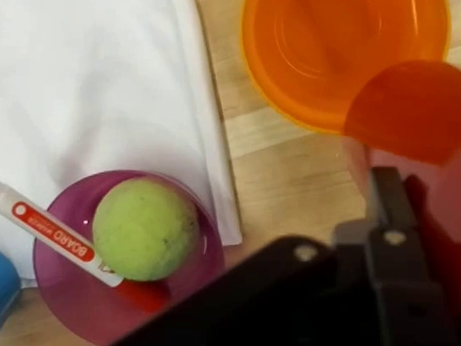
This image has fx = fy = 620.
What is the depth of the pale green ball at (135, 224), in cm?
37.1
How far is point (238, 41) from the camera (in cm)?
40.7
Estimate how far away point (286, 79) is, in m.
0.28
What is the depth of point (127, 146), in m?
0.42
